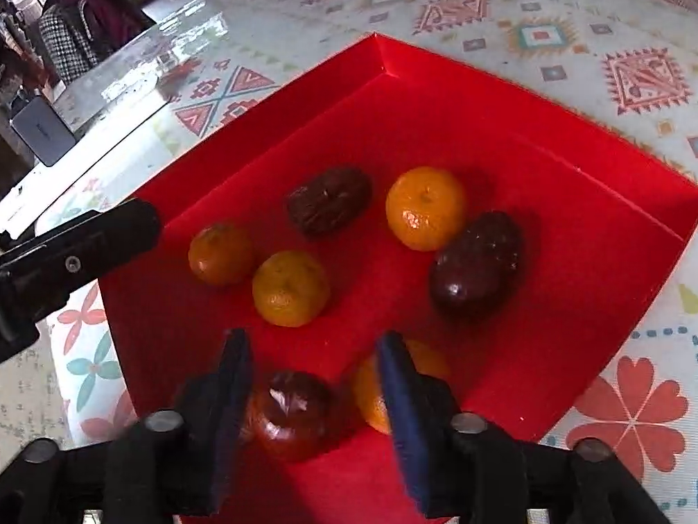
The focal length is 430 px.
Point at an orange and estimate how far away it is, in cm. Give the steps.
Position in the image: (423, 206)
Edge pixels: (425, 166), (425, 250)
Size in pixels = 250 − 166 = 84 px
Physical size ≈ 3.6 cm
Depth = focal length × physical size ÷ size in pixels = 430 × 3.6 ÷ 84 = 18.4 cm
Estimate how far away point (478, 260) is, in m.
0.150
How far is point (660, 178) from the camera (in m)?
0.138
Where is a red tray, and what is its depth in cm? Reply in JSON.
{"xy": [608, 222], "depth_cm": 16.3}
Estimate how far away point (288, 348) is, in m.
0.183
